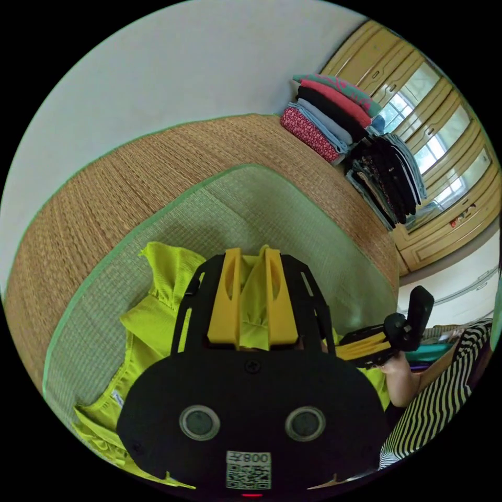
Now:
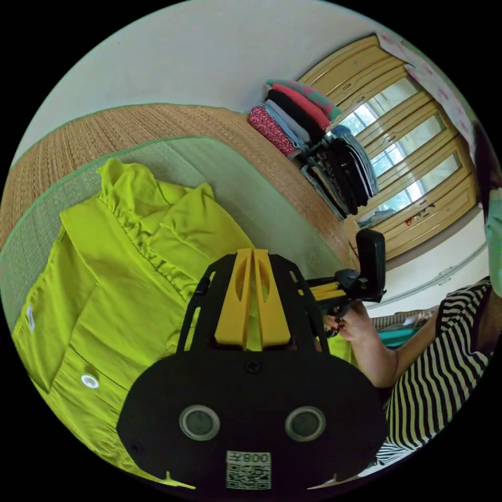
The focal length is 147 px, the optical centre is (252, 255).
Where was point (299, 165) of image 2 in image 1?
[343, 170]
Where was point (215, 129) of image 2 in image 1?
[253, 149]
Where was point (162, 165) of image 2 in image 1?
[211, 226]
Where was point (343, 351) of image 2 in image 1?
[378, 378]
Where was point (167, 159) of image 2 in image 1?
[214, 215]
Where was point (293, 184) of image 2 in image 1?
[343, 202]
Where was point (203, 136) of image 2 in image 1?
[243, 164]
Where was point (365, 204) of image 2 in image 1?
[413, 211]
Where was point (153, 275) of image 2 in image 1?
hidden
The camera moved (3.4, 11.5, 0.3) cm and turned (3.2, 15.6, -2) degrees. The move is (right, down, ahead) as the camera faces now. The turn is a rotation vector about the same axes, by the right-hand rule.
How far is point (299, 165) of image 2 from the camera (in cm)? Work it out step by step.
Same point in image 1: (343, 170)
Lens distortion: too large to triangulate
Depth by eye ≈ 67.4 cm
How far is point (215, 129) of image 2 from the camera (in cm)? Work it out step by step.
Same point in image 1: (253, 149)
Lens distortion: too large to triangulate
Depth by eye ≈ 34.7 cm
